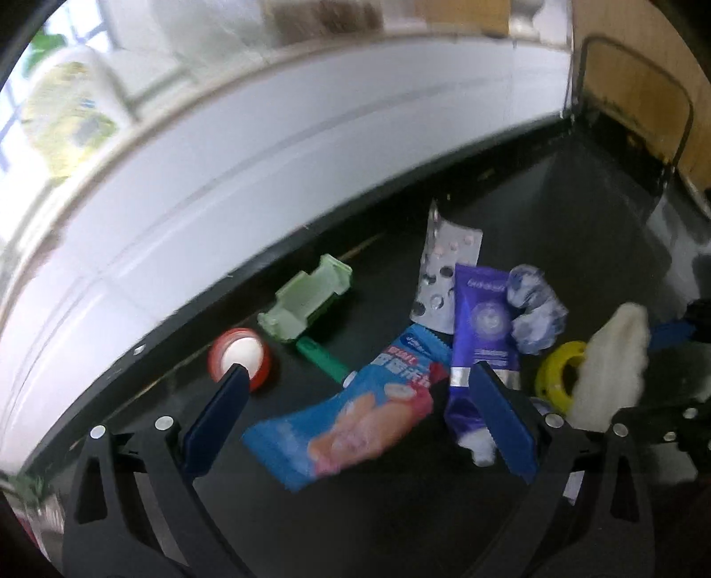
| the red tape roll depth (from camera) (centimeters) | 19.5 |
